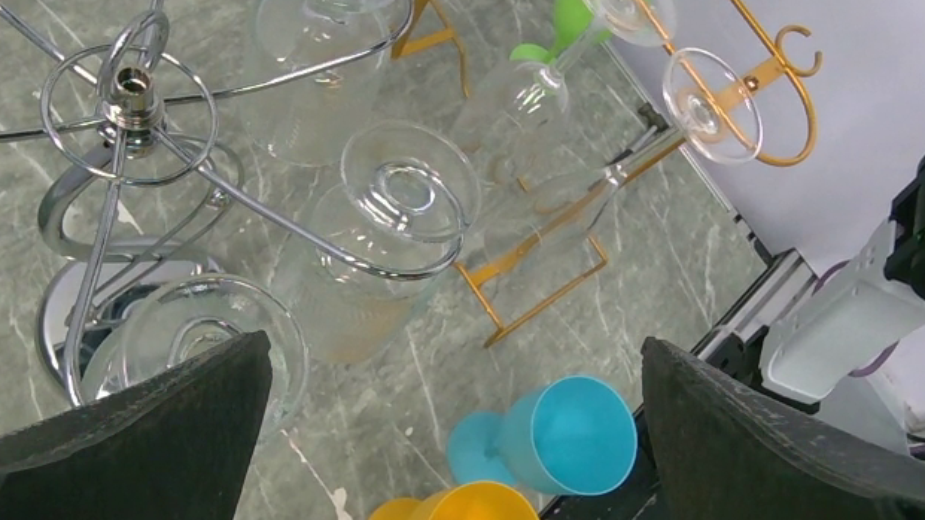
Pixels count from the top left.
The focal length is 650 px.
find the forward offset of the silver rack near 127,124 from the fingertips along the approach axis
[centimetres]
9.9
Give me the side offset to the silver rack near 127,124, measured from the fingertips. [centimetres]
11.8 left
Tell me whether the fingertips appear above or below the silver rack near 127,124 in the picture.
below
